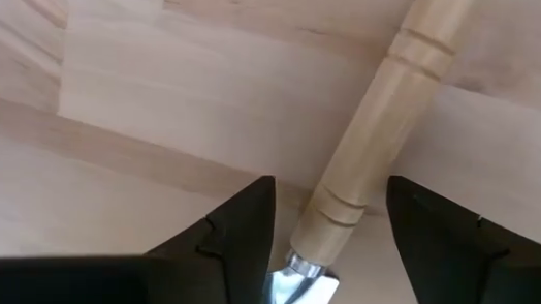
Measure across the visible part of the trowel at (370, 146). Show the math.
Real size ~ 1.7 cm
Endpoints: (345, 133), (395, 160)
Size in the image = sqrt((395 - 345)**2 + (160 - 133)**2) = 57 px
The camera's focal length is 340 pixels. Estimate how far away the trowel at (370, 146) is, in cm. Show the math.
Distance = focal length * real size / size in the image = 340 * 1.7 / 57 = 10.1 cm
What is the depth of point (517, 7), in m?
0.097
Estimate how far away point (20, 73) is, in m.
0.123
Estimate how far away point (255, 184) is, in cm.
9.8
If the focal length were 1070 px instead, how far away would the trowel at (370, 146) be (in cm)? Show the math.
Distance = focal length * real size / size in the image = 1070 * 1.7 / 57 = 31.9 cm
